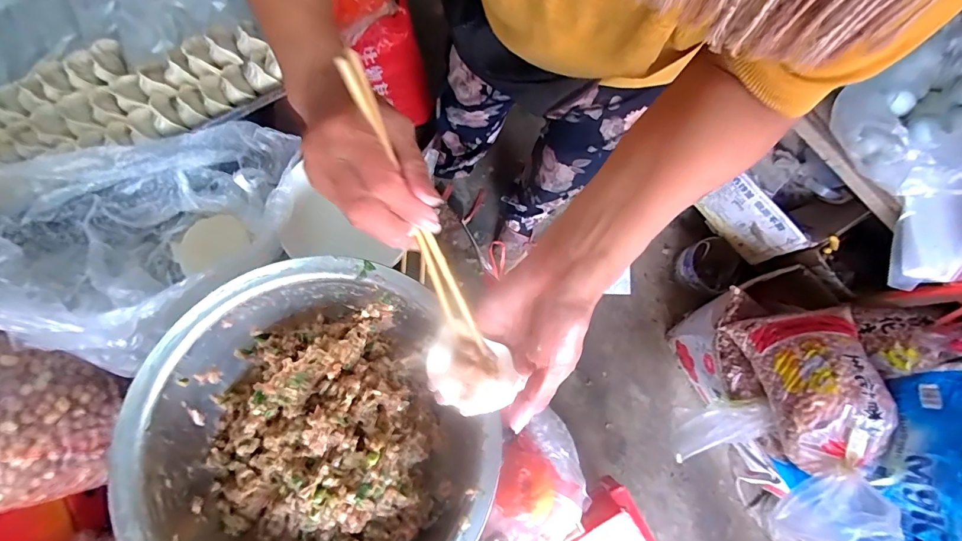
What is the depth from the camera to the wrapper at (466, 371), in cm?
33.2
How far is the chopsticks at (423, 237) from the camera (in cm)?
29.2
